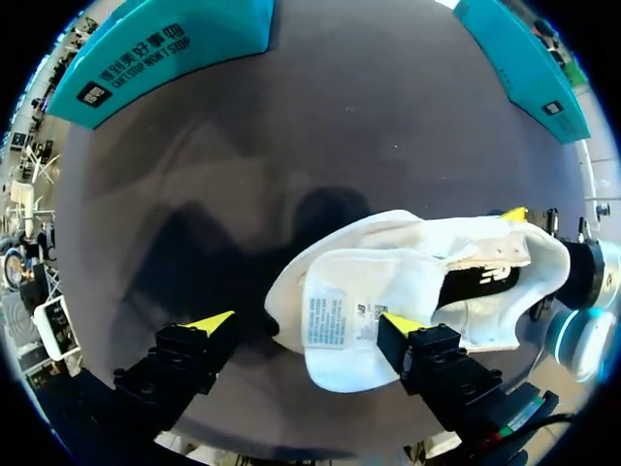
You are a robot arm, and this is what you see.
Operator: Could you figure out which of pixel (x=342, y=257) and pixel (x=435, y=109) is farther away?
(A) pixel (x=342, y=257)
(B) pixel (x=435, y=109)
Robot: (B) pixel (x=435, y=109)
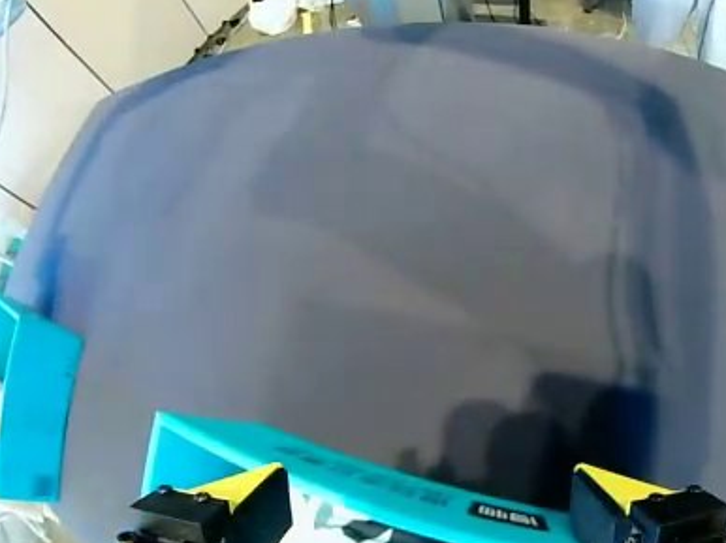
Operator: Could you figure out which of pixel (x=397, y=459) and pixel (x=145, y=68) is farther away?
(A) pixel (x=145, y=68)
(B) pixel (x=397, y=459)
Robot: (A) pixel (x=145, y=68)
